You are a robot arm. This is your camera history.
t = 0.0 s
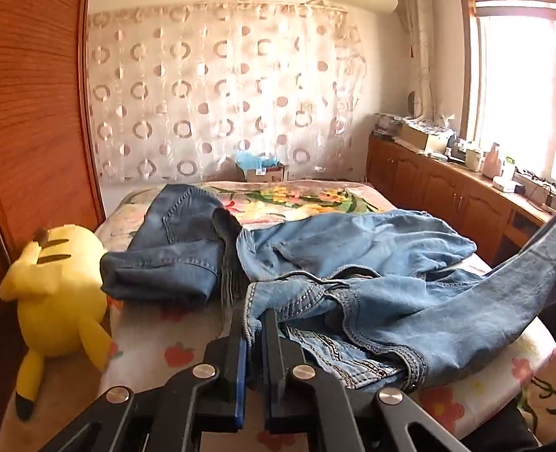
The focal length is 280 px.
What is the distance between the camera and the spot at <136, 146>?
Approximately 77.3 inches.
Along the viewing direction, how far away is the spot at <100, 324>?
18.5 inches or so.
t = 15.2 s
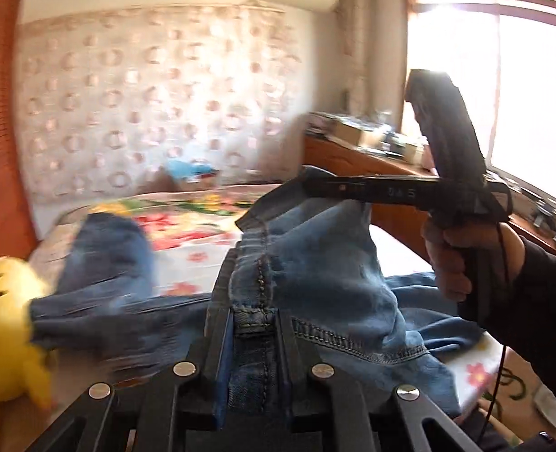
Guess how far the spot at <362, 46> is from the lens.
Estimated at 78.3 inches.
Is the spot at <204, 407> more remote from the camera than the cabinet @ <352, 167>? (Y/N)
N
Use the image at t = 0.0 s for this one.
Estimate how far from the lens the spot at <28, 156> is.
Its depth is about 23.0 inches.
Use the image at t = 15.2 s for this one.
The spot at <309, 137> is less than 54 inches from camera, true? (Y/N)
N
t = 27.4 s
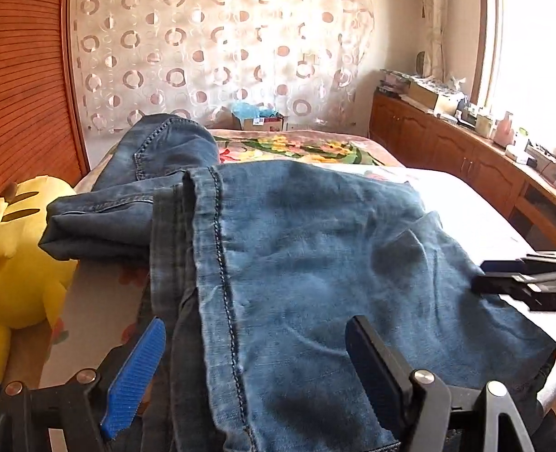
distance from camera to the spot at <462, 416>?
The depth is 2.1 inches.
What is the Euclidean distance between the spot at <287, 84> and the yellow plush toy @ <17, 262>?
Estimated: 82.9 inches.
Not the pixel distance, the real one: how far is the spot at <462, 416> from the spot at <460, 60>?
Around 96.7 inches, point to point.
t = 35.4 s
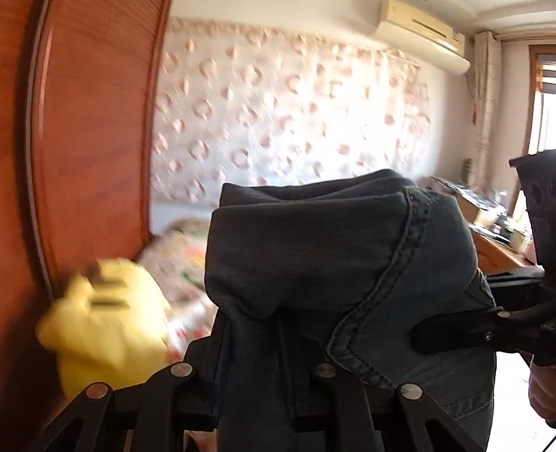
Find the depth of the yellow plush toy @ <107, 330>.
Its depth is about 15.2 inches.
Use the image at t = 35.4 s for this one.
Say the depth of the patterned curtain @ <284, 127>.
Maybe 80.3 inches.
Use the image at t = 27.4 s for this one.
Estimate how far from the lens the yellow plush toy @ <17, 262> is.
Roughly 11.7 inches.
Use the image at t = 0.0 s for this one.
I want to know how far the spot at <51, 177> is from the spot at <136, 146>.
Approximately 52.9 inches.
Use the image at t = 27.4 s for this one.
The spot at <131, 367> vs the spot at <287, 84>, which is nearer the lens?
That's the spot at <131, 367>.
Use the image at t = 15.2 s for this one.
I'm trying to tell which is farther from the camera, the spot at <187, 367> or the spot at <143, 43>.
The spot at <143, 43> sits farther back.
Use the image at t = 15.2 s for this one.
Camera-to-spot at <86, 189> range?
I'd estimate 70.7 inches.
